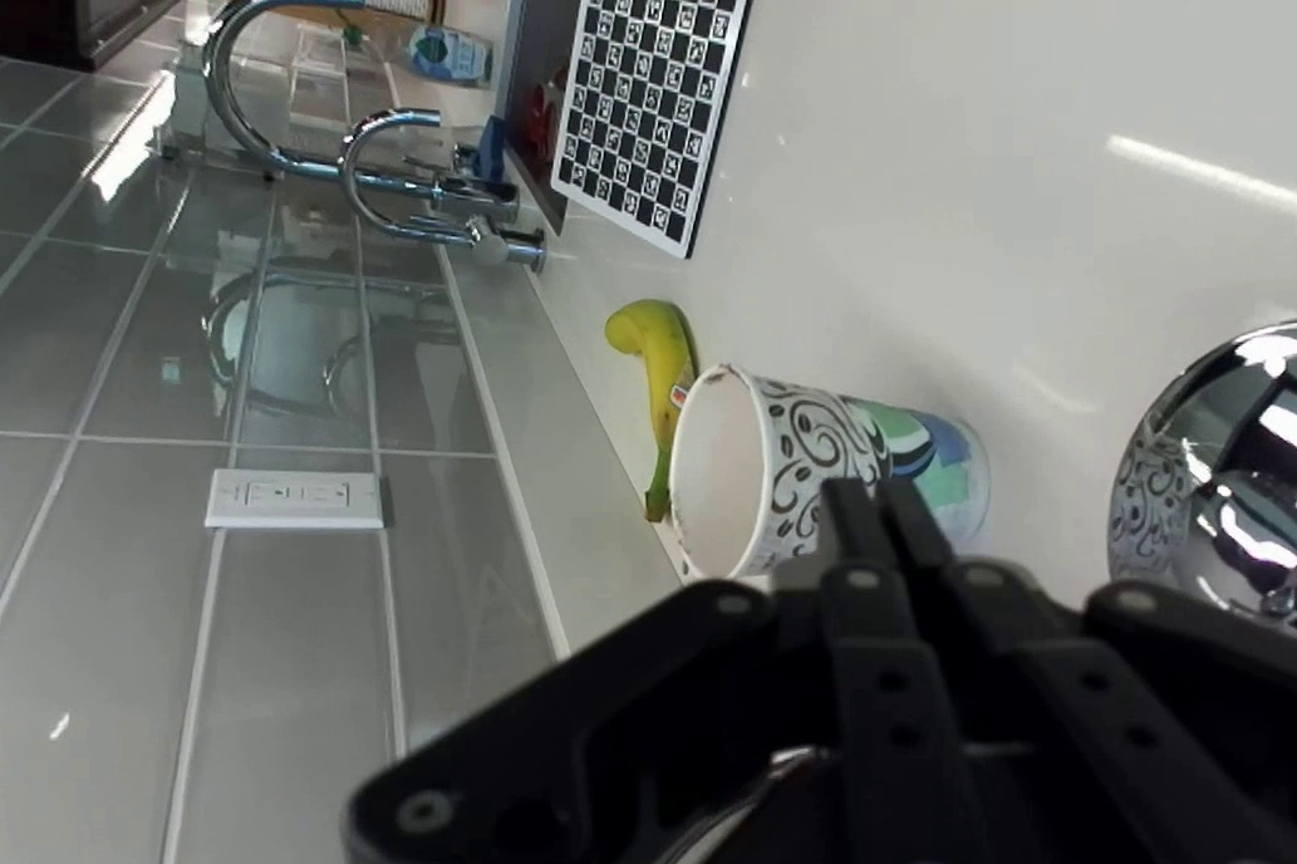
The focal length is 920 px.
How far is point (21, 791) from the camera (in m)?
0.438
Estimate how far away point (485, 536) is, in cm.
70.5
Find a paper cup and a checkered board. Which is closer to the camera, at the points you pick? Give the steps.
Paper cup: at (772, 436), depth ≈ 33.2 cm
Checkered board: at (656, 40), depth ≈ 70.6 cm
Comparison: 33.2 < 70.6
Closer: paper cup
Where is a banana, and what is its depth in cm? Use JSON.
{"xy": [644, 329], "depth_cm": 70.3}
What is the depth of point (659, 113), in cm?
70.7
